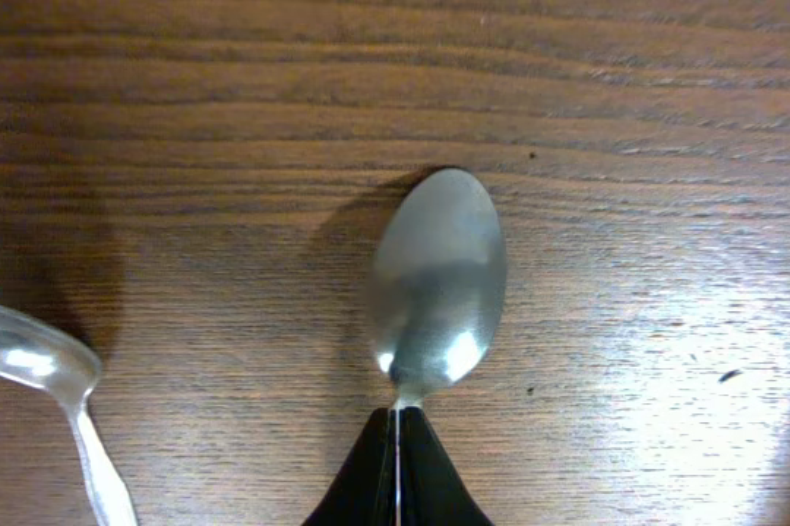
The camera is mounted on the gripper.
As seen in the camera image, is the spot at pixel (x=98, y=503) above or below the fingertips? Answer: Below
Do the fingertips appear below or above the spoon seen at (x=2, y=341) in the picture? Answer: Below
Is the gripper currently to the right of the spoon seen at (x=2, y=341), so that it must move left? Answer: Yes
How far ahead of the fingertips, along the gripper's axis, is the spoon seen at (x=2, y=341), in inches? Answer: 0.3 inches
